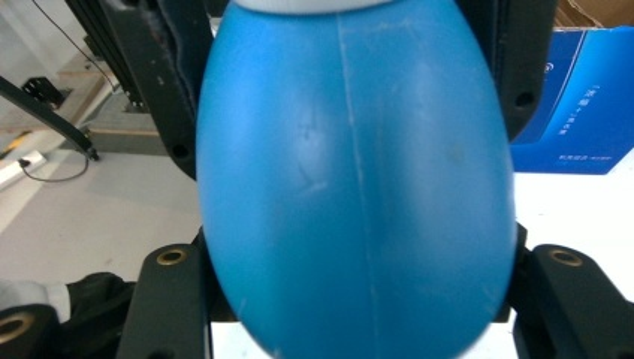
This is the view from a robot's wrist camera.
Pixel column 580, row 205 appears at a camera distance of 32.2 cm.
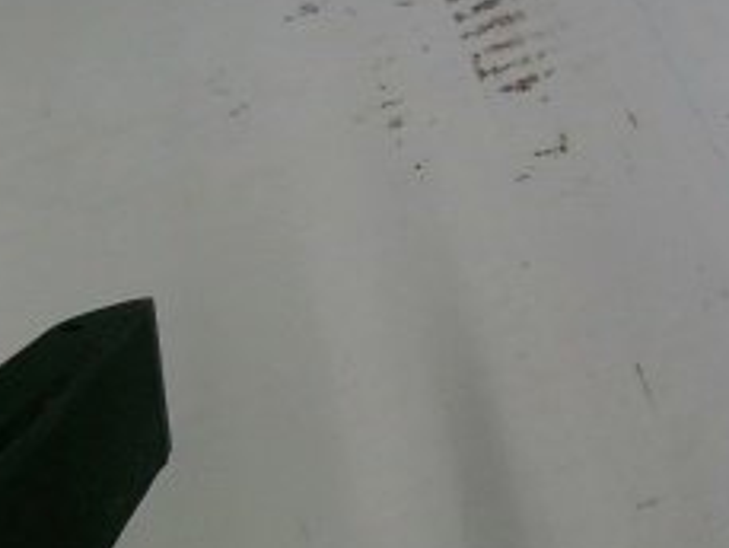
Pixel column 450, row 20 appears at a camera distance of 30.1 cm.
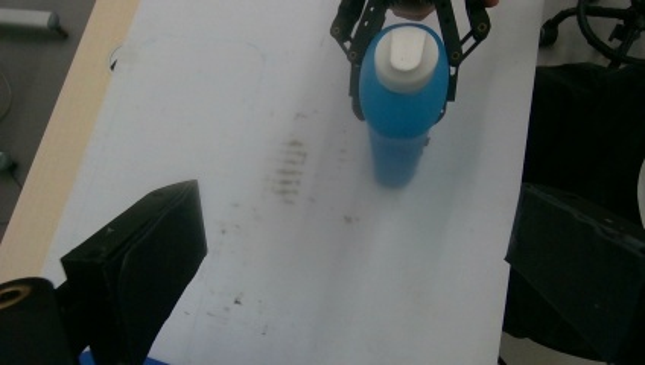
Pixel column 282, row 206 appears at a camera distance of 35.9 cm.
